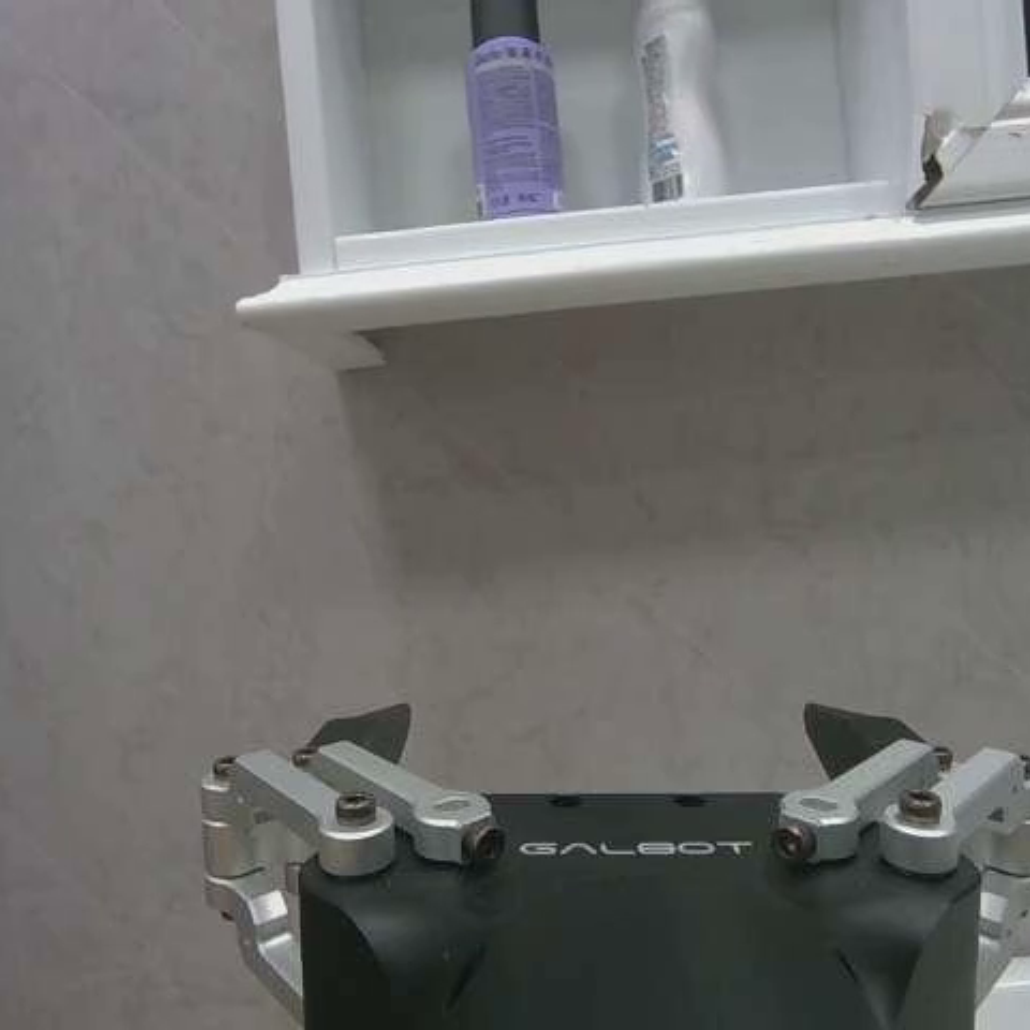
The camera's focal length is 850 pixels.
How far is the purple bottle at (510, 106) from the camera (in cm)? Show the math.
True size: about 4.1 cm
Endpoints: (471, 110), (554, 103)
Size in the image = sqrt((554 - 471)^2 + (110 - 103)^2) = 83 px
Depth = focal length * true size / size in the image = 850 * 4.1 / 83 = 42.0 cm
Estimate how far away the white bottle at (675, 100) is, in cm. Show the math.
True size: about 3.4 cm
Endpoints: (644, 102), (711, 98)
Size in the image = sqrt((711 - 644)^2 + (102 - 98)^2) = 67 px
Depth = focal length * true size / size in the image = 850 * 3.4 / 67 = 43.1 cm
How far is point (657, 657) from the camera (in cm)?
48.7
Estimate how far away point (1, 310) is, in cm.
50.7
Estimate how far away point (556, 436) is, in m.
0.487
